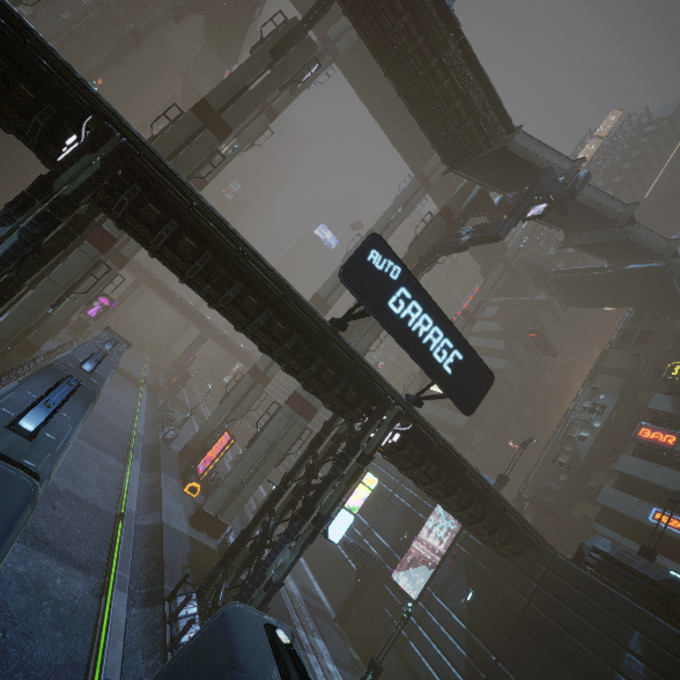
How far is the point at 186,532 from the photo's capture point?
21086 mm

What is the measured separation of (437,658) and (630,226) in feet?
107

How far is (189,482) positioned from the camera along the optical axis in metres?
25.8

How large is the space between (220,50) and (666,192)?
66.3 metres

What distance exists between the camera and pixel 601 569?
61.3 feet

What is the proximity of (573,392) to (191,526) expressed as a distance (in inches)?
2092

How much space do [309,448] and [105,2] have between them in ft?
185

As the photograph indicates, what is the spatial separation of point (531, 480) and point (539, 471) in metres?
1.15

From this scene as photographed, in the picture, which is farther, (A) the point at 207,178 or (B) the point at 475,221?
(B) the point at 475,221

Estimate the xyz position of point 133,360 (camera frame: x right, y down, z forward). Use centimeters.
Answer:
(-3564, 352, 6266)

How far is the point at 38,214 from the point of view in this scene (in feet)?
32.8

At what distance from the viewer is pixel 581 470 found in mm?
33090

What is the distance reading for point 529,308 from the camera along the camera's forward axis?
51086 mm

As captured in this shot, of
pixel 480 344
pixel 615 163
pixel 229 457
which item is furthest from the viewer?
pixel 615 163

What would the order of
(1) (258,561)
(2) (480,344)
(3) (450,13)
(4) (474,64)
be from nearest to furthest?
(1) (258,561) < (3) (450,13) < (4) (474,64) < (2) (480,344)

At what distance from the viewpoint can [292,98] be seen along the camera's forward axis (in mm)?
32918

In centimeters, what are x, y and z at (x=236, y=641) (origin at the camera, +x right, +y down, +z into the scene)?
(-244, 706, 864)

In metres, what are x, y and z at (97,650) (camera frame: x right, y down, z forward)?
(-7.98, 10.21, 11.98)

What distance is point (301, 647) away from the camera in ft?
63.4

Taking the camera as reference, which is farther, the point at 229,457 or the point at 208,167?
the point at 229,457

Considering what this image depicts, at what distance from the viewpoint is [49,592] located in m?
12.8

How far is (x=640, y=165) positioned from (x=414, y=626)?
6782cm

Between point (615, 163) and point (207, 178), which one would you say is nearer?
point (207, 178)
